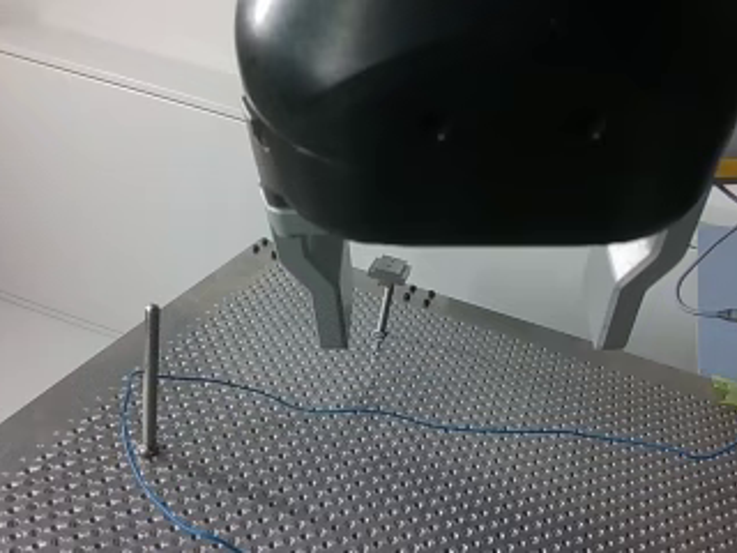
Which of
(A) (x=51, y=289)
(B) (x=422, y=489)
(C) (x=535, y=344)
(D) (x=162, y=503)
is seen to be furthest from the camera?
(A) (x=51, y=289)

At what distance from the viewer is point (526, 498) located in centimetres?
68.1

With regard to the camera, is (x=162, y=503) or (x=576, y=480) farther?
(x=576, y=480)

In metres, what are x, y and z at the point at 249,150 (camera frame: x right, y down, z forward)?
(-0.259, -0.275, 1.572)

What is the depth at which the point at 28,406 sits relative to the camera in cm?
69.1

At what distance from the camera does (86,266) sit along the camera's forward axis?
6.135 feet

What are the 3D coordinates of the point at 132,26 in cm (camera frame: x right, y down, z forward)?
(-58.7, -62.4, 182.6)

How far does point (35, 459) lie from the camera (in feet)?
2.082

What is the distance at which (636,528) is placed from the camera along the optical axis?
669mm

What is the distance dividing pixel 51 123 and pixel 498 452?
1430 millimetres

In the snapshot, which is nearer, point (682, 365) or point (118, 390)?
point (118, 390)

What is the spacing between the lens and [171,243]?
68.75 inches

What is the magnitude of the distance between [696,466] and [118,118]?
4.625ft

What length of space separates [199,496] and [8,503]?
0.487 ft

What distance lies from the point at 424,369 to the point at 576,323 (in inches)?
27.63

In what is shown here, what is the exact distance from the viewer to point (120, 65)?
168.9cm

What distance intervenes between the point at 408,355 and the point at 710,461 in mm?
375

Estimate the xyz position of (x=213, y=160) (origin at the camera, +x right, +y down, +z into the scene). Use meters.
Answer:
(-0.347, -0.260, 1.611)

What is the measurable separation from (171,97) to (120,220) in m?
0.355

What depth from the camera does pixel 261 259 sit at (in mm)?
1043

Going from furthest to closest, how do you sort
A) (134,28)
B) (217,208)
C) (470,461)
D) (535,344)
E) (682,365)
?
(134,28) → (217,208) → (682,365) → (535,344) → (470,461)

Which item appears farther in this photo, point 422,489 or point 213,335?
point 213,335

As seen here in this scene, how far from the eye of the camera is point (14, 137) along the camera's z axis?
1777 millimetres
